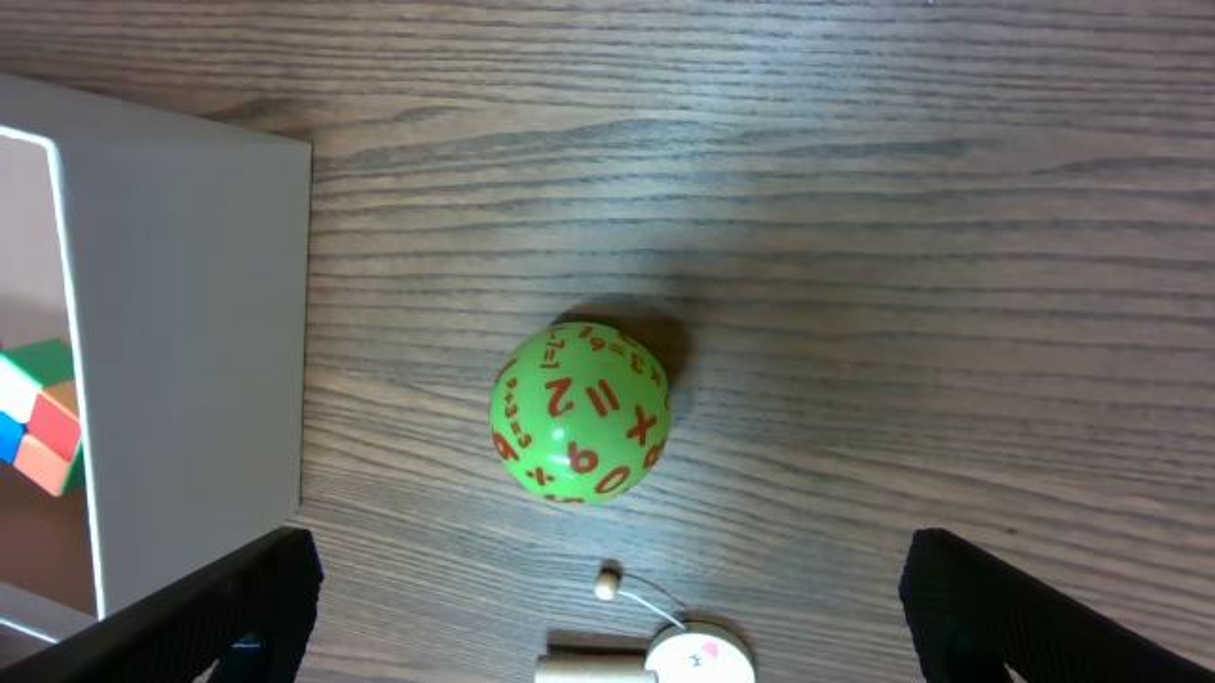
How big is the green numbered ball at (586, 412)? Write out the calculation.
Real size ≈ 6.0 cm
Opposite edges: (490, 412), (669, 412)
Size in pixels = 669 - 490 = 179 px
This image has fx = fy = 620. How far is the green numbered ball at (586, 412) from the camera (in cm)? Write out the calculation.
Depth = focal length * real size / size in pixels = 620 * 6.0 / 179 = 20.8 cm
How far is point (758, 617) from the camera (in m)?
0.275
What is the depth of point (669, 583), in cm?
28.0
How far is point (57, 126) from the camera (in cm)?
17.1
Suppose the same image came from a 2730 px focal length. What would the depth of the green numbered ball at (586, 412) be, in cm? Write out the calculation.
Depth = focal length * real size / size in pixels = 2730 * 6.0 / 179 = 91.5 cm
